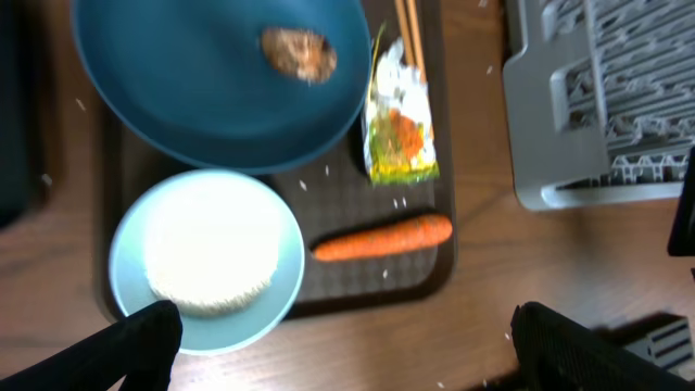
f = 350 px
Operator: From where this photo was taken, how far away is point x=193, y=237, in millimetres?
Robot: 259 millimetres.
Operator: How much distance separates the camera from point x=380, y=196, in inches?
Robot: 13.1 inches.
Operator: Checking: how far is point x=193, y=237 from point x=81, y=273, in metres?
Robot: 0.076 metres.
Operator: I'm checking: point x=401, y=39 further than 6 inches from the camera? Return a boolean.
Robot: True
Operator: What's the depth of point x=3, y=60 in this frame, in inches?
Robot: 9.0 inches.
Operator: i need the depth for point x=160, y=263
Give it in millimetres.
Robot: 250 millimetres.
